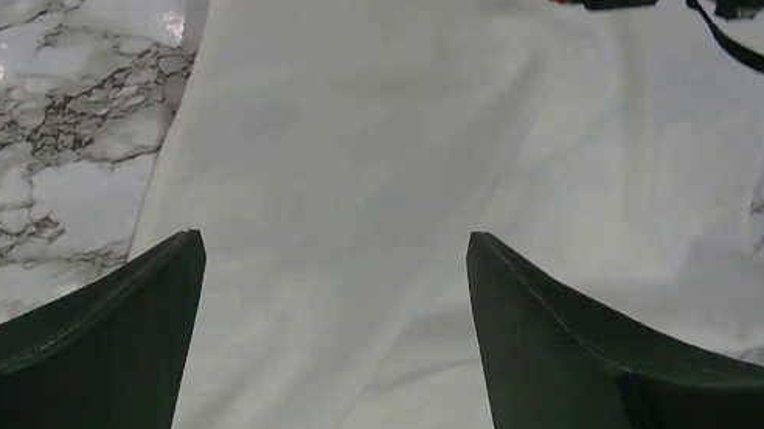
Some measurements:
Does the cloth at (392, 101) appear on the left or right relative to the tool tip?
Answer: Right.
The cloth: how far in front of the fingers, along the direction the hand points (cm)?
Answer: 16.0cm.
